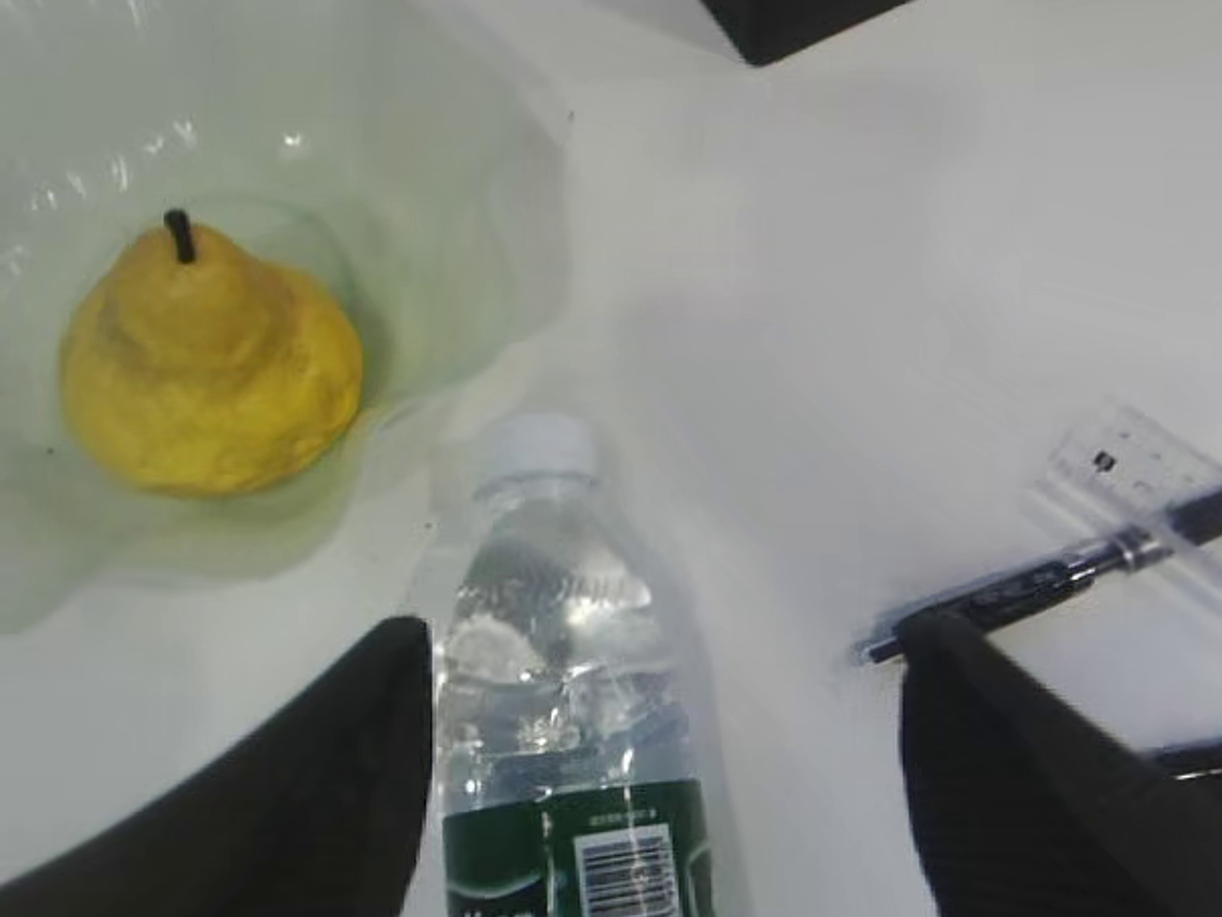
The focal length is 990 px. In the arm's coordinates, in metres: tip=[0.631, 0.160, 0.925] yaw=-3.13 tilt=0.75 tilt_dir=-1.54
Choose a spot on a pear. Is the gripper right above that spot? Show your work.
Pear: at (209, 368)
Spot straight below the gripper: (667, 748)
Error right in the picture: about -0.107 m
Error up in the picture: about 0.083 m
Picture right, in the arm's axes = (cos(yaw), sin(yaw)) = (cos(-3.13), sin(-3.13)) = (-1.000, -0.012)
Picture up, in the arm's axes = (-sin(yaw), cos(yaw)) = (0.012, -1.000)
Move = error right * picture right + error up * picture up = -0.107 * (-1.000, -0.012) + 0.083 * (0.012, -1.000) = (0.108, -0.082) m
Target = tip + move = (0.631, 0.160) + (0.108, -0.082) = (0.739, 0.078) m
Length of the move = sqrt(0.108^2 + (-0.082)^2) = 0.136 m
Lined up (within 0.02 m)? 0.136 >= 0.02, so no
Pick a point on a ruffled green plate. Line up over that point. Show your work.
Ruffled green plate: at (457, 215)
Spot straight below the gripper: (667, 748)
Error right in the picture: about -0.062 m
Error up in the picture: about 0.153 m
Picture right, in the arm's axes = (cos(yaw), sin(yaw)) = (cos(-3.13), sin(-3.13)) = (-1.000, -0.012)
Picture up, in the arm's axes = (-sin(yaw), cos(yaw)) = (0.012, -1.000)
Move = error right * picture right + error up * picture up = -0.062 * (-1.000, -0.012) + 0.153 * (0.012, -1.000) = (0.064, -0.152) m
Target = tip + move = (0.631, 0.160) + (0.064, -0.152) = (0.695, 0.008) m
Length of the move = sqrt(0.064^2 + (-0.152)^2) = 0.165 m
Lined up already (within 0.02 m)? 0.165 >= 0.02, so no
